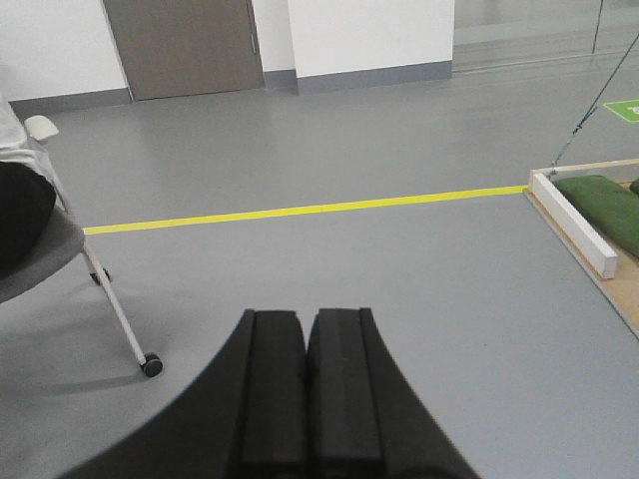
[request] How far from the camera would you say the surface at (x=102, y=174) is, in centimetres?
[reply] Looks like 245.4 centimetres.
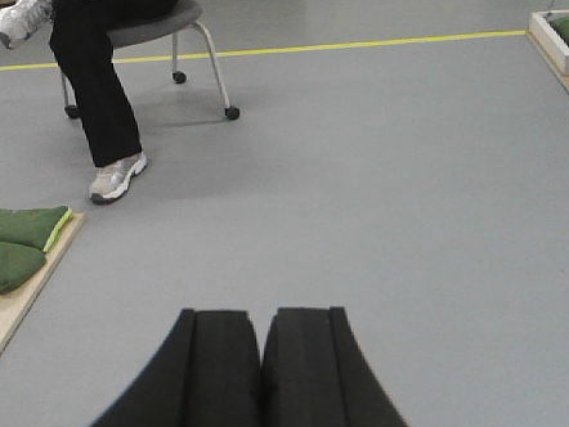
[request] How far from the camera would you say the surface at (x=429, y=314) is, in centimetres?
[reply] Looks like 138.8 centimetres.
